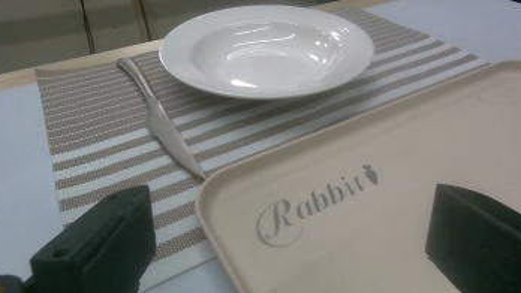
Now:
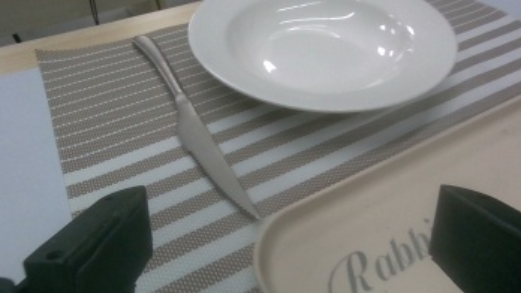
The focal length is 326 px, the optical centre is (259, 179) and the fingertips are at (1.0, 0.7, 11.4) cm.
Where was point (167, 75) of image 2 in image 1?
[142, 85]
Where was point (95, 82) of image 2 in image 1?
[83, 92]
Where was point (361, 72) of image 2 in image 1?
[299, 76]
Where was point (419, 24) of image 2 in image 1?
[346, 35]
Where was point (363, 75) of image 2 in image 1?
[300, 78]
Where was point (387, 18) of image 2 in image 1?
[320, 35]
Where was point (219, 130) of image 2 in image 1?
[182, 123]
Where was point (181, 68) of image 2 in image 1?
[156, 80]
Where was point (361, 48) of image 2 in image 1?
[301, 61]
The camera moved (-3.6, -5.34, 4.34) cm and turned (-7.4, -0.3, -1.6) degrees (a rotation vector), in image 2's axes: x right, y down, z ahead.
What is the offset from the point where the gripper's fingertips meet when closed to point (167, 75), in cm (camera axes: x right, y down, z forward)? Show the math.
In image 1: (142, 85)
Lens distortion: small
Without the rotation = (142, 85) rotated by (7.4, 0.3, 1.6) degrees = (142, 34)
Shift in y = 34 − 75 = -41 px
Pixels from centre = 34 − 179 = -145 px
Depth = (focal length × move down − pixels from centre × move ahead) / shift = (326 × (-5.34) − (-145) × 4.34) / (-41) = (-1740.84 − (-629.3)) / (-41) = -1111.54 / (-41) = 27.1 cm
Right of the camera = (x − centre x) × depth / focal length = (167 − 259) × 27.1 / 326 = -7.6 cm
Down from the camera = (y − centre y) × depth / focal length = (75 − 179) × 27.1 / 326 = -8.6 cm
Offset = (right, down, depth) − fingertips = (-7.6, -8.6, 27.1) − (1.0, 0.7, 11.4) = (-8.6, -9.3, 15.7) cm
Would closing now pinch that exact spot? no
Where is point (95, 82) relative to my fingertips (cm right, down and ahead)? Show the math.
In image 1: (83, 92)
Lens distortion: small
Without the rotation = (83, 92) rotated by (7.4, 0.3, 1.6) degrees = (80, 40)
Shift in y = 40 − 82 = -42 px
Pixels from centre = 40 − 179 = -139 px
Depth = (focal length × move down − pixels from centre × move ahead) / shift = (326 × (-5.34) − (-139) × 4.34) / (-42) = (-1740.84 − (-603.26)) / (-42) = -1137.58 / (-42) = 27.1 cm
Right of the camera ≈ -13.8 cm
Down from the camera ≈ -8.1 cm
Offset = (right, down, depth) − fingertips = (-13.8, -8.1, 27.1) − (1.0, 0.7, 11.4) = (-14.8, -8.8, 15.7) cm
Would closing now pinch that exact spot? no
